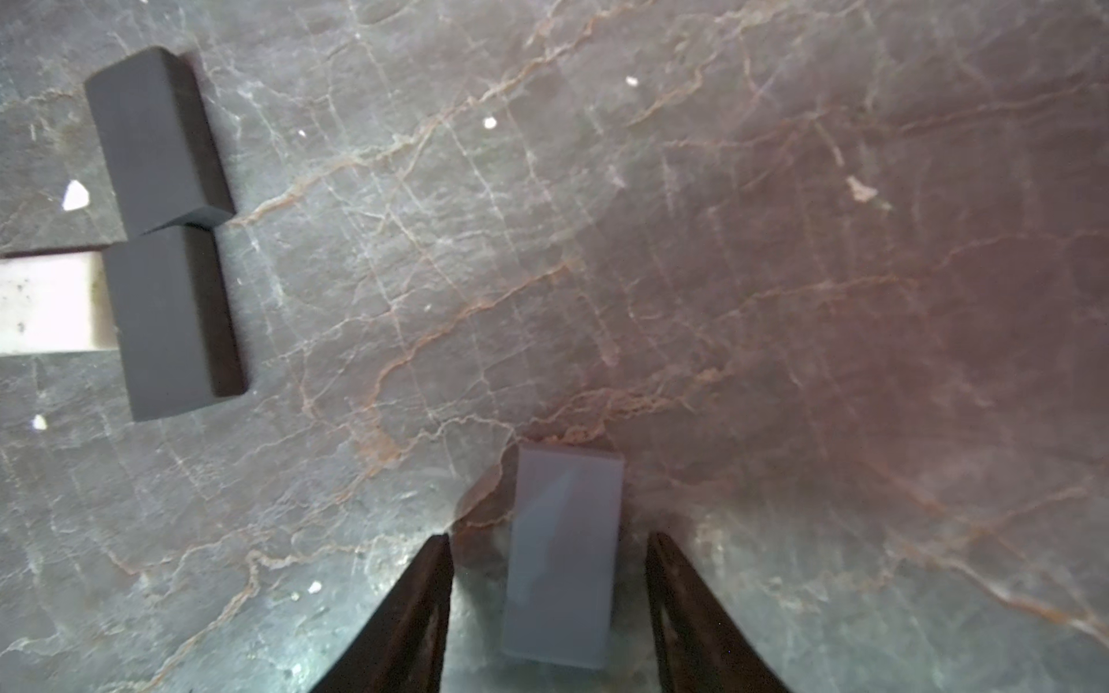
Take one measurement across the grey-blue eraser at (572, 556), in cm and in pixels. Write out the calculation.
Physical size ≈ 2.4 cm
Edge pixels: (510, 551), (614, 561)
Size in the image = √((614 − 510)² + (561 − 551)²) = 104 px
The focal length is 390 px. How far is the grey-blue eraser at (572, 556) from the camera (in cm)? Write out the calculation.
Distance = focal length × physical size ÷ size in the image = 390 × 2.4 ÷ 104 = 9.0 cm
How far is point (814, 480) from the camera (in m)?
0.095
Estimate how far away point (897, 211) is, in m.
0.095
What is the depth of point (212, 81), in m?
0.112
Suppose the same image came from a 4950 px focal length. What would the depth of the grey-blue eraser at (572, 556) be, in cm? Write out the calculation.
Distance = focal length × physical size ÷ size in the image = 4950 × 2.4 ÷ 104 = 114.2 cm
